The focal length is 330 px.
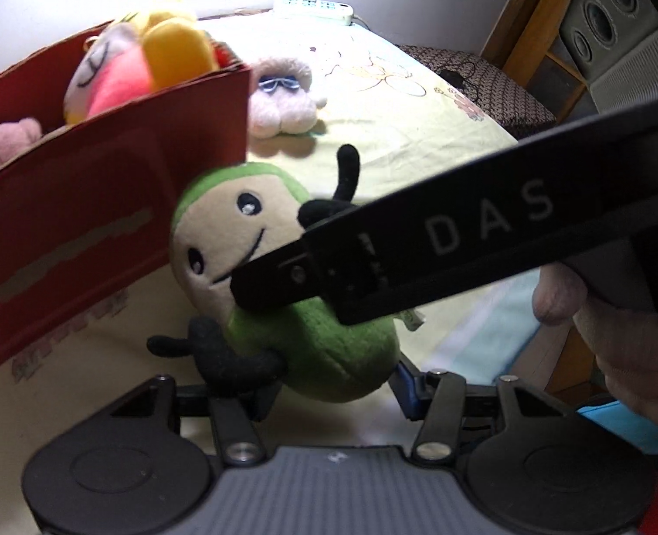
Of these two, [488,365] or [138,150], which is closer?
[138,150]

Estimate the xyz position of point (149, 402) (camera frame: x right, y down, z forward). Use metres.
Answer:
(-0.056, 0.041, 0.083)

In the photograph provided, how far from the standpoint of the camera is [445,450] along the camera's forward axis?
60 mm

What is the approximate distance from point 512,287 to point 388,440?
199 mm

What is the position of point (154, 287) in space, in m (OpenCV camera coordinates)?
(-0.129, 0.014, 0.214)

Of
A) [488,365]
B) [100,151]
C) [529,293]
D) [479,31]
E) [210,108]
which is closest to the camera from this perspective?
[100,151]

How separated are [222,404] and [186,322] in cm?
13.9

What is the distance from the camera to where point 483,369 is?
238 millimetres

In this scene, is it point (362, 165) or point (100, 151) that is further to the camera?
point (362, 165)

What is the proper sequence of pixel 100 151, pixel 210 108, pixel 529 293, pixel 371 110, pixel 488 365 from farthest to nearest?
pixel 371 110 > pixel 529 293 > pixel 488 365 > pixel 210 108 > pixel 100 151

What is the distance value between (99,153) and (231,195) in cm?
7.5

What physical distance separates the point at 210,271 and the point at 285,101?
22.8 cm

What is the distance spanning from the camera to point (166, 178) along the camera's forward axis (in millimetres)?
168

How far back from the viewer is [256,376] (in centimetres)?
10.0

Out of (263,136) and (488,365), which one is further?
(263,136)

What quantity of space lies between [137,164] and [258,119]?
6.91 inches

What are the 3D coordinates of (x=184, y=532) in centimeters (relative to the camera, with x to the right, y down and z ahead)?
(-2.4, 4.3, 3.5)

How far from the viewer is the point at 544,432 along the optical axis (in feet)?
0.188

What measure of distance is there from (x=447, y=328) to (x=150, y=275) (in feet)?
0.788

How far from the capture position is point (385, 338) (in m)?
0.123

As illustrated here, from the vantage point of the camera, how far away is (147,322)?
0.200 meters

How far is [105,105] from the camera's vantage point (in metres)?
0.155

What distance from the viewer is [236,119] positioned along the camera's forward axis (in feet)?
0.551
